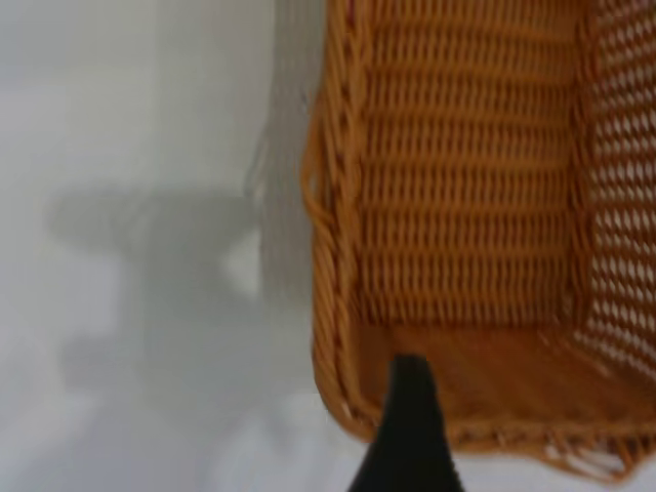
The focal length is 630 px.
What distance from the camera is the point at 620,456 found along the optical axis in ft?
0.85

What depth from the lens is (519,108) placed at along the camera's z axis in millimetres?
337

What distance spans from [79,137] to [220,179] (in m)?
0.07

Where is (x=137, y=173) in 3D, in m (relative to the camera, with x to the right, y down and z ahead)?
(-0.096, -0.039, 0.308)

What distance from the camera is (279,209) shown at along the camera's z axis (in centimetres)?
32.5

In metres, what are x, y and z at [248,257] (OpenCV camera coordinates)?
(-0.044, 0.002, 0.322)

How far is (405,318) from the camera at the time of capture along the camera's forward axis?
328 mm

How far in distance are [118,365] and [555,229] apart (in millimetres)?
239

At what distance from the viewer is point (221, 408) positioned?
320 millimetres

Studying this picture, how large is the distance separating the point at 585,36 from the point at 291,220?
18.6 centimetres

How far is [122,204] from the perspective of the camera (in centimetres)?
30.6

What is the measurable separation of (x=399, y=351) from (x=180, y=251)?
11.8 cm

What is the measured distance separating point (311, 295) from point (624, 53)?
20.1cm

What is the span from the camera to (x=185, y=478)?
1.036ft

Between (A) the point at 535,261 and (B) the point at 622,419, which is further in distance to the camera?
(A) the point at 535,261

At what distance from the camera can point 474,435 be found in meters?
0.25

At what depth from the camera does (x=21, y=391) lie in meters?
0.30

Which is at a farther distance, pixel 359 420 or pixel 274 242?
pixel 274 242

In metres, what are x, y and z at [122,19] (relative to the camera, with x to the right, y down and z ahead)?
(-0.102, -0.113, 0.305)

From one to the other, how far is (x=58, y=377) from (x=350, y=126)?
0.18 meters
